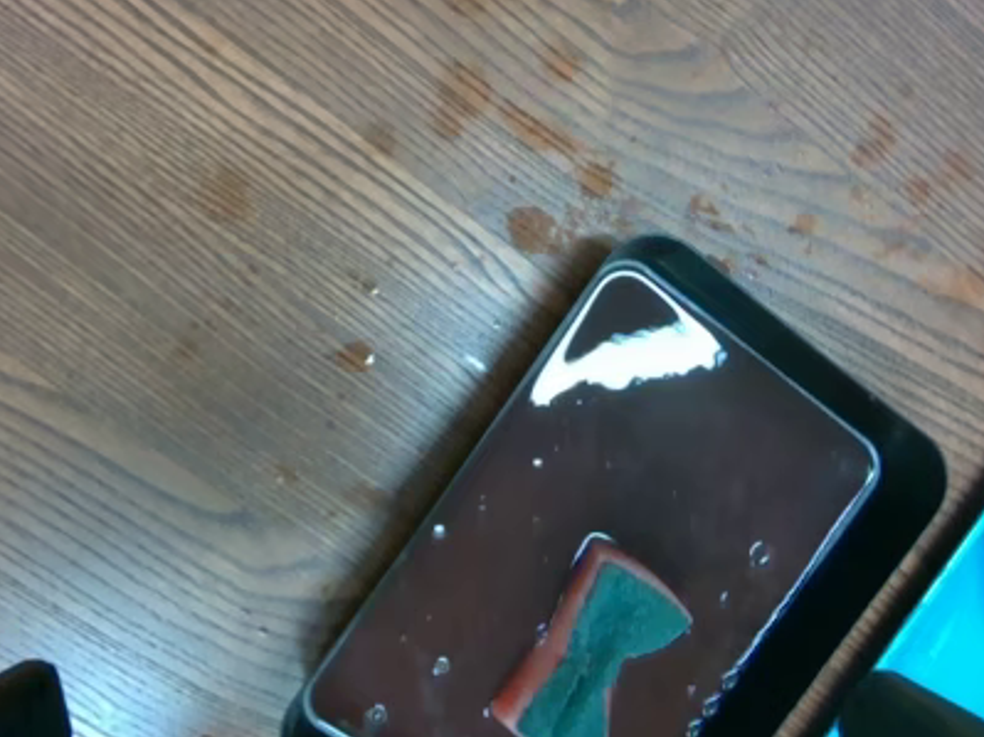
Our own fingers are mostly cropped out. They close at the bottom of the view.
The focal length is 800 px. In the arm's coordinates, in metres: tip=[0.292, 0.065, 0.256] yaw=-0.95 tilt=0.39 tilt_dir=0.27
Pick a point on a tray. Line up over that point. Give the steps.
Tray: at (960, 651)
Where the gripper would land: (372, 443)
Error right in the image: about 0.296 m
Error up in the image: about -0.106 m
Image right, in the arm's axes = (cos(yaw), sin(yaw)) = (cos(-0.95), sin(-0.95)) = (0.582, -0.813)
Image up, in the arm's axes = (-sin(yaw), cos(yaw)) = (0.813, 0.582)
Move = error right * image right + error up * image up = 0.296 * (0.582, -0.813) + (-0.106) * (0.813, 0.582) = (0.086, -0.302) m
New position = tip + move = (0.292, 0.065) + (0.086, -0.302) = (0.378, -0.237) m
Length of the move = sqrt(0.086^2 + (-0.302)^2) = 0.314 m
Lined up to begin with (within 0.02 m)? 0.314 >= 0.02, so no
